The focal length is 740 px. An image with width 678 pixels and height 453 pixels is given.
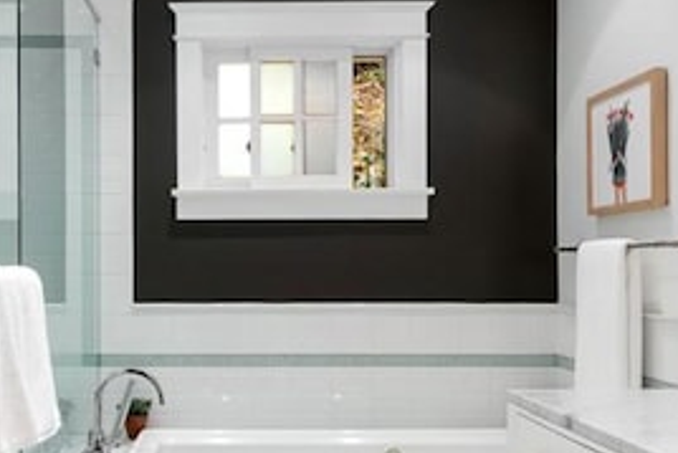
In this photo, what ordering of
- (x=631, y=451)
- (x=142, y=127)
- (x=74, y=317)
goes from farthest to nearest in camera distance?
(x=142, y=127)
(x=74, y=317)
(x=631, y=451)

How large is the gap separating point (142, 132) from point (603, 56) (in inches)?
65.4

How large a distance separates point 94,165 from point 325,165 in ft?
3.01

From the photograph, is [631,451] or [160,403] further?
[160,403]

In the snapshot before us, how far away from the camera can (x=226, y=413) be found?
112 inches

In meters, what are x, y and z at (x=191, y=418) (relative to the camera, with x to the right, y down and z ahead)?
(-0.59, 0.76, 2.81)

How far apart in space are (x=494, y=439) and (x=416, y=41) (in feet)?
5.06

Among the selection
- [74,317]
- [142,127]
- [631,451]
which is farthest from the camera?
[142,127]

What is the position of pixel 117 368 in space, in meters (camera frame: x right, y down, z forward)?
(-0.87, 0.56, 2.77)

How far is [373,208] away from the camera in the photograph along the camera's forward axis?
9.77ft

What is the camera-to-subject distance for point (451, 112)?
3.07m

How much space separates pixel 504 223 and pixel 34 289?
1.97 m

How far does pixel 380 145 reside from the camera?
3096 millimetres

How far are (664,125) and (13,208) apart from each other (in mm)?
1835

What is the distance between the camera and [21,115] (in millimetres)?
1887

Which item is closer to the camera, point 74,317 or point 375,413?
point 74,317

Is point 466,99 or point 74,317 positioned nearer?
point 74,317

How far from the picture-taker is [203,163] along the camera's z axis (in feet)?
9.52

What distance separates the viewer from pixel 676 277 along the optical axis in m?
2.26

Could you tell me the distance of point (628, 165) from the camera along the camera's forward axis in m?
2.49

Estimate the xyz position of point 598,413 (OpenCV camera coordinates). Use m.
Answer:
(0.49, 0.37, 1.52)

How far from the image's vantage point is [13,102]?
1830mm

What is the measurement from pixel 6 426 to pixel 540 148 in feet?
7.69
